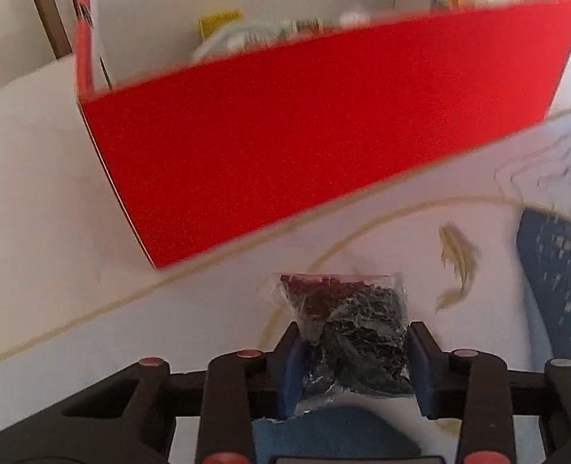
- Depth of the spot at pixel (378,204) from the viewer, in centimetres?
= 24.6
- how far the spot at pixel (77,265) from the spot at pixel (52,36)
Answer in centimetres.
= 82.3
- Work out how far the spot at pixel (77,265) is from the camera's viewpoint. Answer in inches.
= 9.3
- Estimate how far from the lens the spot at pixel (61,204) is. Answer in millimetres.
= 268
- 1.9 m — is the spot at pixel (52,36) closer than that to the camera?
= Yes.
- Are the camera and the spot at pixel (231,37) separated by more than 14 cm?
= Yes.
